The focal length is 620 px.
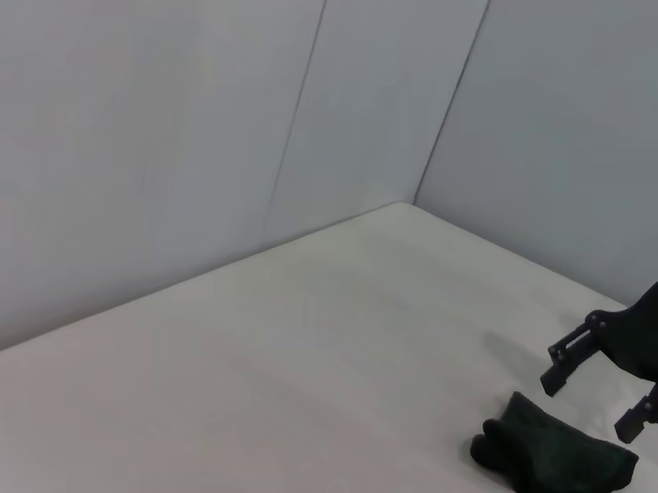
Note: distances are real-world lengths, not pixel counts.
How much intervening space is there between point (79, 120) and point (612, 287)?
720 mm

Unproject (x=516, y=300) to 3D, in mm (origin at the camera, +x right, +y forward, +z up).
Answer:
(230, 744, -60)

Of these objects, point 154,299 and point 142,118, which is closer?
point 142,118

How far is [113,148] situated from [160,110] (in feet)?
0.147

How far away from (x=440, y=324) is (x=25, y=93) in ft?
1.416

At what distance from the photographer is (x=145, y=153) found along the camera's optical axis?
459mm

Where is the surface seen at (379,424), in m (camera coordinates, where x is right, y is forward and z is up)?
(0.043, 0.468, -0.131)

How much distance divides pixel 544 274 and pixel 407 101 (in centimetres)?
29.9

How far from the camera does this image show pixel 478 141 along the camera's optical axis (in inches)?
35.28

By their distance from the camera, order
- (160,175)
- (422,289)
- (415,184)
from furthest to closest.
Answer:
(415,184), (422,289), (160,175)

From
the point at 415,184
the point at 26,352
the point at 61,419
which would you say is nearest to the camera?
the point at 61,419

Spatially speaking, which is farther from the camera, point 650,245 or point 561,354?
point 650,245

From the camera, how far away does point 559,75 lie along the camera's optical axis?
0.816 m

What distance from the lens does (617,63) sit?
77.7 cm

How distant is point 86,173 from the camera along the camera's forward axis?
42.4 centimetres

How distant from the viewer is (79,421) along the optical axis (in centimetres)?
38.6

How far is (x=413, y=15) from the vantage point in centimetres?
68.7

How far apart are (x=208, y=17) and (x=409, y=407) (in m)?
0.330

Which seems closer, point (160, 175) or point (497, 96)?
point (160, 175)

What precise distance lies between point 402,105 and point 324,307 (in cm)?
31.0

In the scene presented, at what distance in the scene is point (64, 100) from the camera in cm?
38.3

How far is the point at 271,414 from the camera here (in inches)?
17.44

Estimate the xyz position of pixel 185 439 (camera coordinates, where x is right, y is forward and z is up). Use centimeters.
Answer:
(-8.6, 39.9, -12.0)
